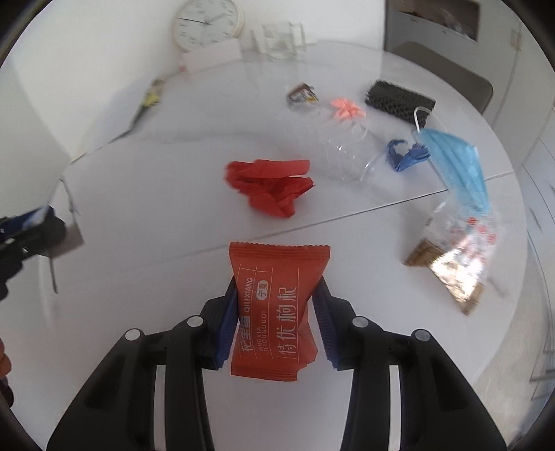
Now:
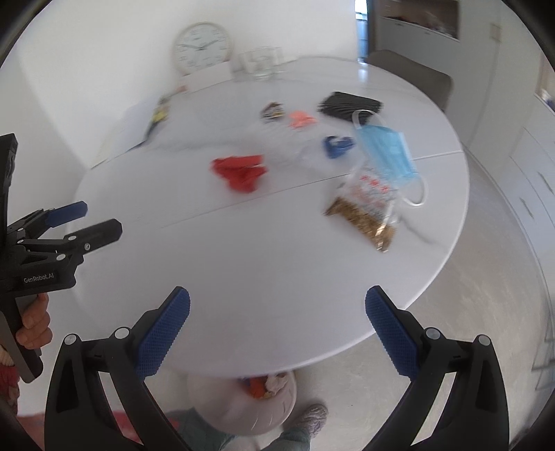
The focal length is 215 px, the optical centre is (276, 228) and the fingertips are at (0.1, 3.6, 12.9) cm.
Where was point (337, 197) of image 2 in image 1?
[424, 241]
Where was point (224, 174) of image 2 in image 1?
[247, 186]
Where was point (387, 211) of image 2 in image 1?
[487, 266]
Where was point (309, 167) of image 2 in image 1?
[372, 184]
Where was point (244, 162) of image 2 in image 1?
[283, 170]
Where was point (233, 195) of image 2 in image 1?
[262, 220]
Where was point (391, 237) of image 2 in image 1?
[478, 295]
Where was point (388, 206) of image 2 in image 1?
[488, 260]
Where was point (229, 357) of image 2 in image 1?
out of view
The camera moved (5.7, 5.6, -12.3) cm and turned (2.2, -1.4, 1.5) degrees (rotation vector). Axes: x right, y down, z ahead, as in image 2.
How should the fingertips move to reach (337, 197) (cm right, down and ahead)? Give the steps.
Match in image 1: (424, 241)
Lens distortion: too large to triangulate
Depth by eye ≈ 27.9 cm
Right of the camera ≈ 8.2 cm
Down from the camera ≈ -4.2 cm
From the fingertips = (right, down, depth) − fingertips = (8.2, -4.2, 27.9) − (0.1, 3.6, 12.9) = (8.1, -7.8, 15.0) cm
Between the fingers? no
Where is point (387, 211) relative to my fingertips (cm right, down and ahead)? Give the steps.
Match in image 1: (487, 266)
Lens distortion: too large to triangulate
Depth by eye ≈ 23.7 cm
Right of the camera ≈ 13.6 cm
Down from the camera ≈ -2.1 cm
From the fingertips = (right, down, depth) − fingertips = (13.6, -2.1, 23.7) − (0.1, 3.6, 12.9) = (13.5, -5.7, 10.8) cm
Between the fingers? no
